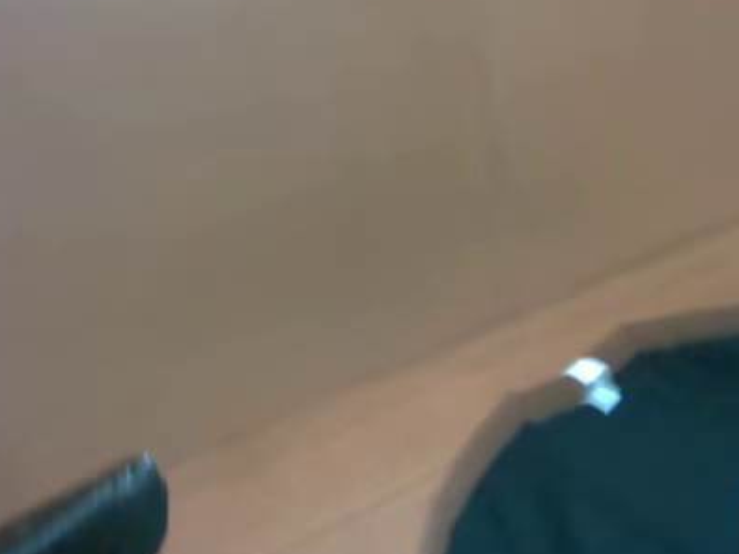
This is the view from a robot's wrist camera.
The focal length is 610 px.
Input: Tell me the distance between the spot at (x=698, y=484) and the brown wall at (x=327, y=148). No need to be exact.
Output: Close to 43cm.
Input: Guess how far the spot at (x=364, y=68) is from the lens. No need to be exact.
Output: The depth is 54cm.
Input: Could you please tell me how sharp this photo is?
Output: Quite blurry and out of focus.
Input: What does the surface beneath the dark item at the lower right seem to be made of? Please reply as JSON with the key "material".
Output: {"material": "possibly wood"}
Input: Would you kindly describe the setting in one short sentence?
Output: A plain, light tan surface lies next to a brown, wall-like area.
